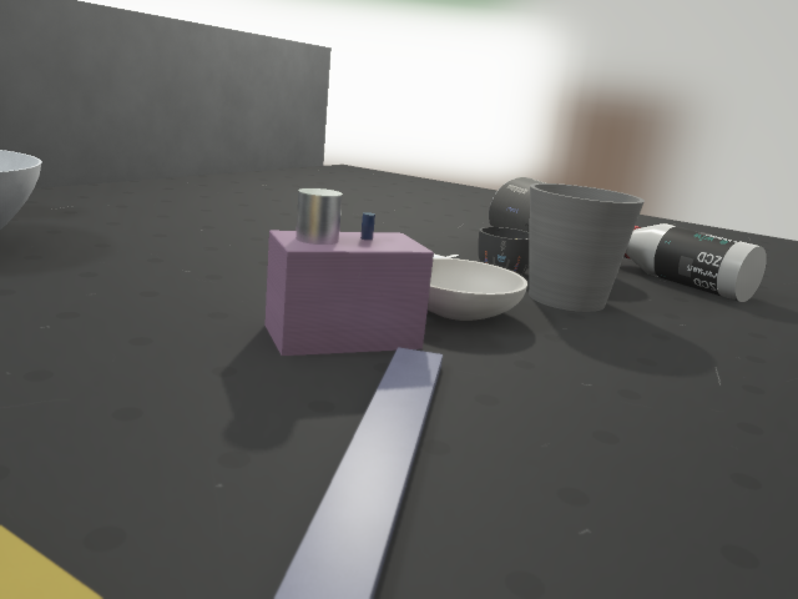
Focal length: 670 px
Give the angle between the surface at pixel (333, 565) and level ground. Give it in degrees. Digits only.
0
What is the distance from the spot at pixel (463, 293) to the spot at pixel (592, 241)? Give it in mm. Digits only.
111
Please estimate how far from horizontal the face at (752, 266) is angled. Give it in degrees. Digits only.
90
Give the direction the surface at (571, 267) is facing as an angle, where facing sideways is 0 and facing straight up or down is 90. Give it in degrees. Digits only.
9
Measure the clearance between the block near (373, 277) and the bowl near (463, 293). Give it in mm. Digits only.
10
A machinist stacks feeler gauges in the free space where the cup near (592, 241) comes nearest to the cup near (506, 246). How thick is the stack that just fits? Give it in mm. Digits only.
18
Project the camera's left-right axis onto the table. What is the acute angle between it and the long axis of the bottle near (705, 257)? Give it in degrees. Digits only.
52
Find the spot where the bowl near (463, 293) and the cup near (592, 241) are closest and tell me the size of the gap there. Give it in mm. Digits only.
29
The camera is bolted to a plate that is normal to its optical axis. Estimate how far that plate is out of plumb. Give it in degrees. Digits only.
17
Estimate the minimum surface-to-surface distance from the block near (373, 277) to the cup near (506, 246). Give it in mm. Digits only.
150
